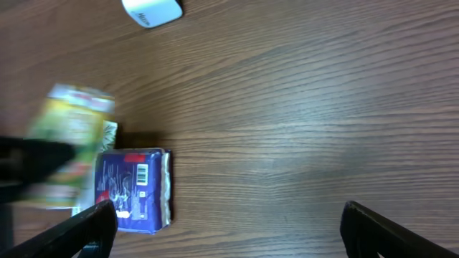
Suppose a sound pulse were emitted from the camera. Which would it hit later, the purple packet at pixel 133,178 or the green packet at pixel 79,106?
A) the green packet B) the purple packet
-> B)
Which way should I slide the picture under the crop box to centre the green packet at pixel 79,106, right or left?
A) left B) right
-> B)
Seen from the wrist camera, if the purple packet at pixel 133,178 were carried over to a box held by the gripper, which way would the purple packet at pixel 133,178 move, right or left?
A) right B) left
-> A)
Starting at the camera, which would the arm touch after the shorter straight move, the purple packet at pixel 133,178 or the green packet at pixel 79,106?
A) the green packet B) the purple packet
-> A)
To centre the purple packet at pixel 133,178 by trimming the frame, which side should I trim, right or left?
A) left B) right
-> B)
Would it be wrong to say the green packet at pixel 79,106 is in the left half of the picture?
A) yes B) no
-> B)
